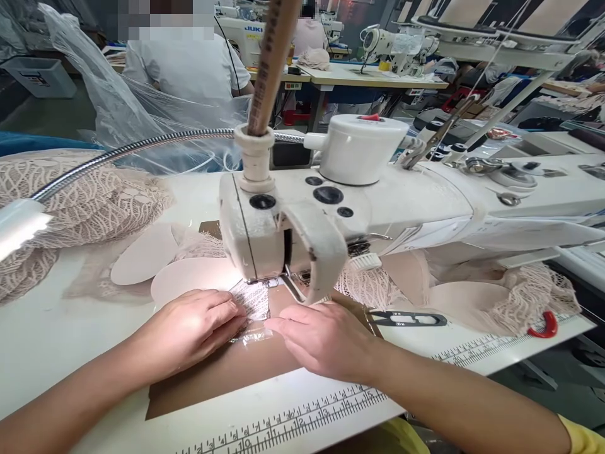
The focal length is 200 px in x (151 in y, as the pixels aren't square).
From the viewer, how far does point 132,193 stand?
0.296 metres

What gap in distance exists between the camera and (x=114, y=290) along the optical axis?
0.762 ft

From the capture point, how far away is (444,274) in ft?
1.079

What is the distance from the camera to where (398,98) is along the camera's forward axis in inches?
63.47

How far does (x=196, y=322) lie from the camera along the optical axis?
17.6 centimetres

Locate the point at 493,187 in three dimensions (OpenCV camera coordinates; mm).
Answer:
(135, -37, 145)

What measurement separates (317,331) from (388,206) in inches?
6.70

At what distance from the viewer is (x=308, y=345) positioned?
183mm

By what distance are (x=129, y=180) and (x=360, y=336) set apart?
0.432 meters

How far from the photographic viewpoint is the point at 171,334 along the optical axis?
0.548 ft

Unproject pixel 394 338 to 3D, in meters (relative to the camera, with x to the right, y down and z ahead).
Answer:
(0.117, 0.187, 0.255)

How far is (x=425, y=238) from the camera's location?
0.134 meters

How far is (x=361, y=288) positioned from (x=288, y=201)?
22.8cm

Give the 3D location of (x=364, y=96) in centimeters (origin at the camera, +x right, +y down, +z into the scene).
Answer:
(48.6, -136.3, 157.3)

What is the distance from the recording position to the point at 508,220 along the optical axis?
0.483ft
